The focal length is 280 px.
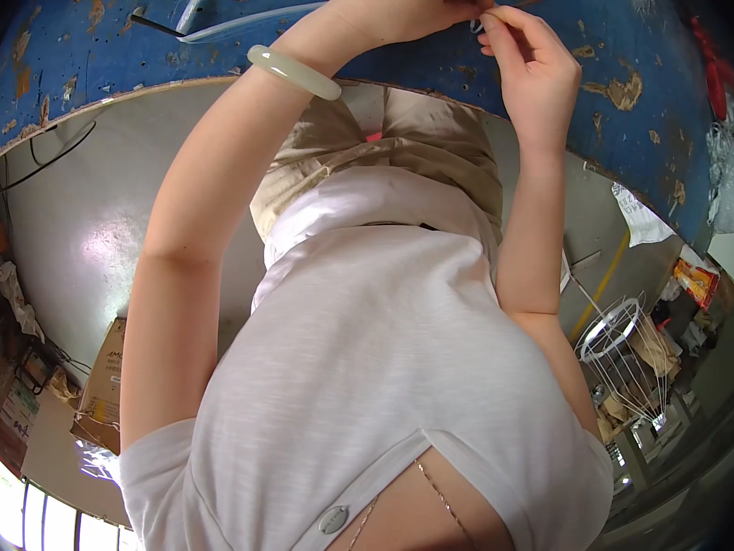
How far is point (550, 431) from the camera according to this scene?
4.76 inches

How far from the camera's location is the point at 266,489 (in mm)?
94

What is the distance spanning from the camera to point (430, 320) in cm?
17.6

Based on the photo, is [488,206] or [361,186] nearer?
[361,186]

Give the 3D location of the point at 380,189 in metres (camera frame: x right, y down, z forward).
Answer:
(0.015, -0.090, 0.286)

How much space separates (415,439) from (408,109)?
0.40 meters

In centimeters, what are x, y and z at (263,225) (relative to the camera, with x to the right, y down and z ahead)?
(-15.0, -7.4, 39.0)

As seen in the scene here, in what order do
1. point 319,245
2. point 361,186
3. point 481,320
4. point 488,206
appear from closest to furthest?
point 481,320
point 319,245
point 361,186
point 488,206

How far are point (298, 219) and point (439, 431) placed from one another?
10.23 inches

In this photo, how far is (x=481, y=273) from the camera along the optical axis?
10.84 inches

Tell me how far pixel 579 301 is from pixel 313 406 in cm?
207.0

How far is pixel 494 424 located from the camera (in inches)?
4.95

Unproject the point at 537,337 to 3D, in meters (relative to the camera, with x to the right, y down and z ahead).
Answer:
(0.170, 0.060, 0.238)

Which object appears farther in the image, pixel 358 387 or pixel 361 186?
pixel 361 186

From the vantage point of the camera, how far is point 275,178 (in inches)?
13.65

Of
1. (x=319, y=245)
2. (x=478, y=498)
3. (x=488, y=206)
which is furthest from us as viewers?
(x=488, y=206)

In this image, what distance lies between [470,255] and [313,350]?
6.69 inches

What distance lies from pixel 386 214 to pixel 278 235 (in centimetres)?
13.3

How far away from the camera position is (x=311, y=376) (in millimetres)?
130

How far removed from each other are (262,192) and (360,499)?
1.202 feet

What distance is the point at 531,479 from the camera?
4.09 inches

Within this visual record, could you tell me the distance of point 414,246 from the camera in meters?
0.21

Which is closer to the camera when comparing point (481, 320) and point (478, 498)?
point (478, 498)
